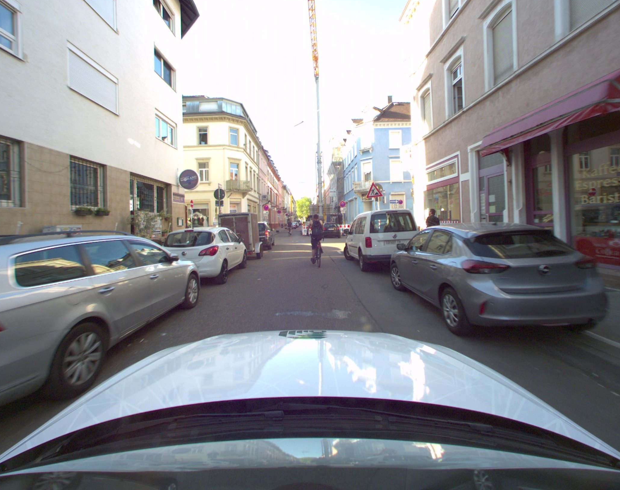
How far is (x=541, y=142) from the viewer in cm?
806

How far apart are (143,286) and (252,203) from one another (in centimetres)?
3120

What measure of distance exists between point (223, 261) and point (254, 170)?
1171 inches

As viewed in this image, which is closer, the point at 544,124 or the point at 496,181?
the point at 544,124

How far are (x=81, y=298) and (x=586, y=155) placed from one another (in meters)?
11.6

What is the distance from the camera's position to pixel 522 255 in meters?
3.58

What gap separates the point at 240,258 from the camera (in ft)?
30.6

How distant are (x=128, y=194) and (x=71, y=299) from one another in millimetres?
8561

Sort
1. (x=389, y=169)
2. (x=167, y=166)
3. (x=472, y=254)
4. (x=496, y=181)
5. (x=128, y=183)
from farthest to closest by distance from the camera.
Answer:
1. (x=389, y=169)
2. (x=167, y=166)
3. (x=128, y=183)
4. (x=496, y=181)
5. (x=472, y=254)

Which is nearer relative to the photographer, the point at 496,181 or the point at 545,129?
the point at 545,129

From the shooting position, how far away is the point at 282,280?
7583 mm

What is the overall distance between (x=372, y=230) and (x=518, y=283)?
16.4 ft

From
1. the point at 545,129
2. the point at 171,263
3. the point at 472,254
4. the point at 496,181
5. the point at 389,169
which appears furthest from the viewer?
the point at 389,169

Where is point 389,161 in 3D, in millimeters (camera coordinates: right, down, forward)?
(7713, -8096, 28248)

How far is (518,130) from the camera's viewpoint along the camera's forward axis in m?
6.59

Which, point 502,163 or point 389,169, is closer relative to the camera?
point 502,163

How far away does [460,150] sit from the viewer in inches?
413

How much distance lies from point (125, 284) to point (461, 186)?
35.7 feet

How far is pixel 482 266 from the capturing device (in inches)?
142

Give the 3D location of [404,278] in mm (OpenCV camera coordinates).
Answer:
(1909, 651, 6094)

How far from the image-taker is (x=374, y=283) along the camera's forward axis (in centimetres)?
713

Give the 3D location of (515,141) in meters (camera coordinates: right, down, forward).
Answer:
(4.68, -2.35, 6.66)

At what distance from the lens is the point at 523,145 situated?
7.79m
